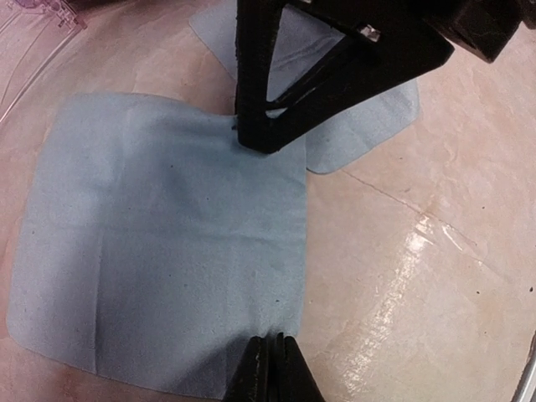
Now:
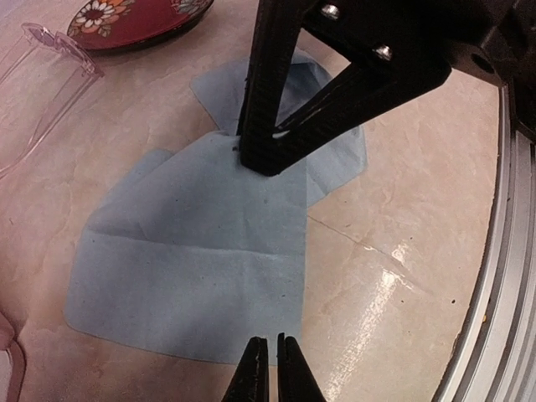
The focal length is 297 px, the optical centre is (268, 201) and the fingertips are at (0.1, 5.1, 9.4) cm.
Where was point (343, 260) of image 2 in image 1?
[403, 237]
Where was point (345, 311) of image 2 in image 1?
[405, 309]
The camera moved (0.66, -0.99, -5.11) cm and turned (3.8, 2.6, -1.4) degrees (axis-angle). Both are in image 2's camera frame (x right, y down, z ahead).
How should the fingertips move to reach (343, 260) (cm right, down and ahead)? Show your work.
Match in image 1: (403, 237)
Lens distortion: too large to triangulate
Depth ≈ 16.2 cm
Right of the camera = (x − centre x) × depth ÷ focal length = (343 − 268) × 16.2 ÷ 297 = 4.1 cm
Down from the camera = (y − centre y) × depth ÷ focal length = (260 − 201) × 16.2 ÷ 297 = 3.2 cm
Offset = (right, down, depth) − fingertips = (4.1, 3.2, 16.2) − (0.1, 5.1, 9.4) = (4.0, -1.9, 6.8) cm
If I closed now, would that point be between the fingertips? no
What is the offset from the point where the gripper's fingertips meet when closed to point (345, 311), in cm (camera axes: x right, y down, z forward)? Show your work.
Match in image 1: (405, 309)
Lens distortion: too large to triangulate
Depth ≈ 15.1 cm
Right of the camera ≈ 4.2 cm
Down from the camera ≈ 6.0 cm
Offset = (right, down, depth) − fingertips = (4.2, 6.0, 15.1) − (0.1, 5.1, 9.4) = (4.1, 0.9, 5.7) cm
If I closed now, would that point be between the fingertips? no
